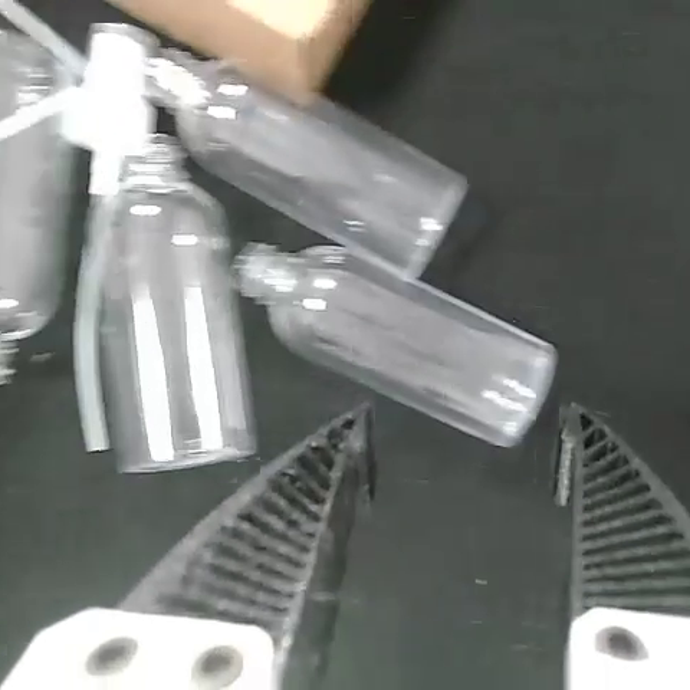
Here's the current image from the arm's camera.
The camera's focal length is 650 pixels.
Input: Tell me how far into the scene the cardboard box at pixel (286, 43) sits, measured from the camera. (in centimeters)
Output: The camera depth at the cardboard box at pixel (286, 43) is 20.2 centimeters.
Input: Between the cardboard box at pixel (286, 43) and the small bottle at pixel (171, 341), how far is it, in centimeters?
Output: The vector from the small bottle at pixel (171, 341) to the cardboard box at pixel (286, 43) has a length of 9.9 centimeters.
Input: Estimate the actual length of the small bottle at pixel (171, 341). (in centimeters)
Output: The longest visible dimension of the small bottle at pixel (171, 341) is 10.8 centimeters.
